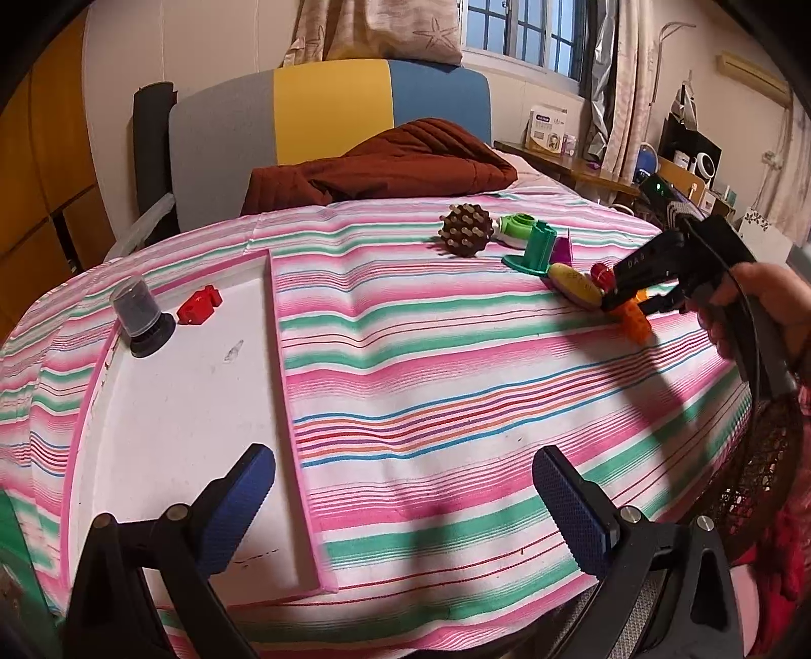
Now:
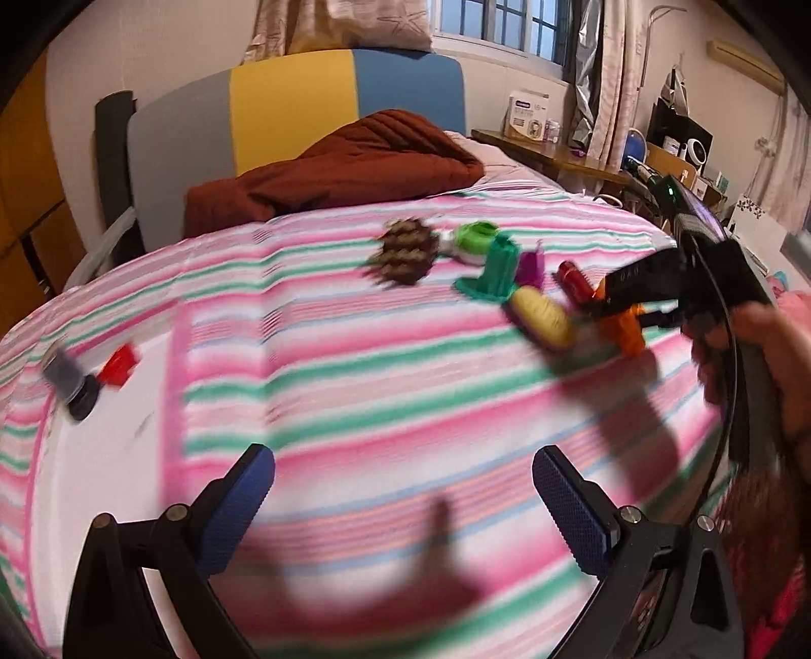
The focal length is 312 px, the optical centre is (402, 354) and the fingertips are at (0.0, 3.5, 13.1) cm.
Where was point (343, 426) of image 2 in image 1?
[432, 346]
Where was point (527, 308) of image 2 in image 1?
[563, 277]
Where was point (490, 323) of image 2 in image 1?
[535, 287]
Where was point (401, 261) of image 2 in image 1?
[463, 237]
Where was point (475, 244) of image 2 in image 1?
[517, 230]
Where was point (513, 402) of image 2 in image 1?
[558, 336]
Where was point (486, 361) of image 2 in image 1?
[536, 310]
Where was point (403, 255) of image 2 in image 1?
[465, 231]
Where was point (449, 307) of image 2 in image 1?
[502, 274]
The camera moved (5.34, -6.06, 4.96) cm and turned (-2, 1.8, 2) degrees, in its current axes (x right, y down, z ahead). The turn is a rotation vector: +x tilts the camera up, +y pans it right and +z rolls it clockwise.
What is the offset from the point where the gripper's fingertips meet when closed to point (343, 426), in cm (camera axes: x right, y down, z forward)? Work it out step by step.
In image 1: (432, 346)
Lens distortion: small
Corrected for the turn = (432, 346) rotated by (2, -1.8, -2) degrees = (422, 334)
Shift in y = 334 − 426 = -92 px
Pixels from centre = 334 − 354 = -20 px
Depth = (focal length × move down − pixels from centre × move ahead) / shift = (312 × (-6.06) − (-20) × 4.96) / (-92) = (-1890.72 − (-99.2)) / (-92) = -1791.52 / (-92) = 19.5 cm
Right of the camera ≈ -3.8 cm
Down from the camera ≈ 4.6 cm
Offset = (right, down, depth) − fingertips = (-3.8, 4.6, 19.5) − (0.0, 3.5, 13.1) = (-3.8, 1.1, 6.4) cm
Is that point where the fingertips would close? no
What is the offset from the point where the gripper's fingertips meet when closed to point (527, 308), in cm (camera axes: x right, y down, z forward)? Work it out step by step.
In image 1: (563, 277)
Lens distortion: too large to triangulate
Depth ≈ 24.9 cm
Right of the camera ≈ 10.6 cm
Down from the camera ≈ -4.0 cm
Offset = (right, down, depth) − fingertips = (10.6, -4.0, 24.9) − (0.0, 3.5, 13.1) = (10.6, -7.5, 11.8) cm
Is that point where the fingertips would close? no
